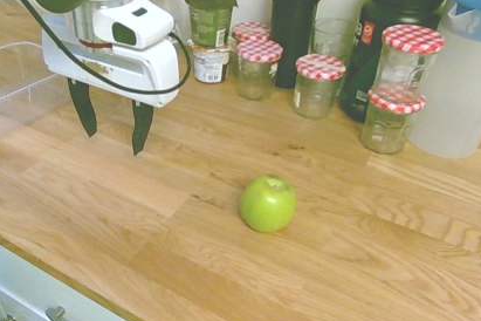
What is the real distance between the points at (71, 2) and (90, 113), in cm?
24.9
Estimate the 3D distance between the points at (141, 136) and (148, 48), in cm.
14.8
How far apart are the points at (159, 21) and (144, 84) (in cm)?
7.6
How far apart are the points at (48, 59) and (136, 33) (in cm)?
17.7
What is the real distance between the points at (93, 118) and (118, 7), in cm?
20.2
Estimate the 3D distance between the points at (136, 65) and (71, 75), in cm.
11.6
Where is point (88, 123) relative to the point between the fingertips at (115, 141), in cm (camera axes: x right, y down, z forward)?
-3.9, -2.5, -0.4
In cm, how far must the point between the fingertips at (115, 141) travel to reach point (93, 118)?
4.7
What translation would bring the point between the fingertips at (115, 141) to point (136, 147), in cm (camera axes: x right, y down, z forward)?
3.5, 1.0, -3.5
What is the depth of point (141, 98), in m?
0.574
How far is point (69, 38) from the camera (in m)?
0.582
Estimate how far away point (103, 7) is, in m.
0.508
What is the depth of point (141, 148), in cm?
64.7
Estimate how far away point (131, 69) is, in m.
0.559
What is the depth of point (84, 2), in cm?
44.1
